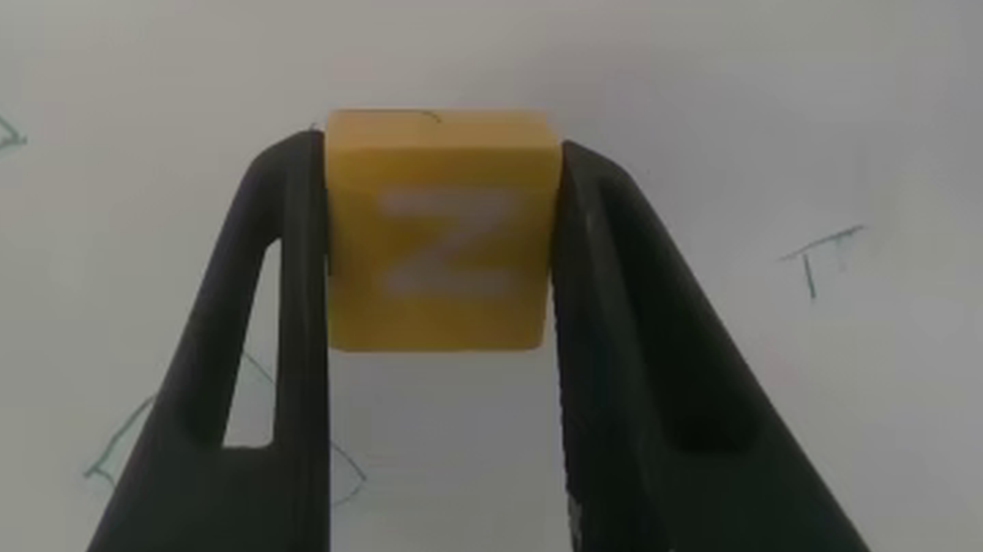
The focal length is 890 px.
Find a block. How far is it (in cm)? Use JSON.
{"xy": [440, 176], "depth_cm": 11.5}
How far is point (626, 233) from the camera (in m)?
0.106
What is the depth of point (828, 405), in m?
0.201
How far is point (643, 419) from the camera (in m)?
0.081
